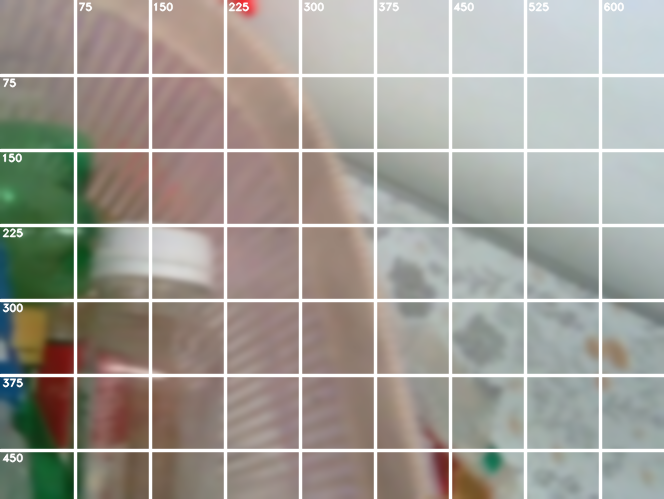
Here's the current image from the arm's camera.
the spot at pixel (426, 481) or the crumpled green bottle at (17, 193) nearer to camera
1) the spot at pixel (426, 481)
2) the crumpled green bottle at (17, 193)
1)
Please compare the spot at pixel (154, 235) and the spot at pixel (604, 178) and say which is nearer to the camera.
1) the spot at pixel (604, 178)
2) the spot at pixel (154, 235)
2)
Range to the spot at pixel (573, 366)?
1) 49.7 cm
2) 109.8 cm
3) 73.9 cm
3)
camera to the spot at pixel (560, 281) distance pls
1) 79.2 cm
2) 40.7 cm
1)
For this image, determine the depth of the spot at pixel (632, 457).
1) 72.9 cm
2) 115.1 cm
1)
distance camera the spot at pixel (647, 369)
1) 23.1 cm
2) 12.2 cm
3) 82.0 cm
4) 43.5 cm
3)
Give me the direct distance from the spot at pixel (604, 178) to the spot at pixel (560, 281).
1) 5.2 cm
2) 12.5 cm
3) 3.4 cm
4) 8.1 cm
2)
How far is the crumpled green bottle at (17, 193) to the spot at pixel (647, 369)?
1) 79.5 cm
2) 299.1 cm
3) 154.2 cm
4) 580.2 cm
1)
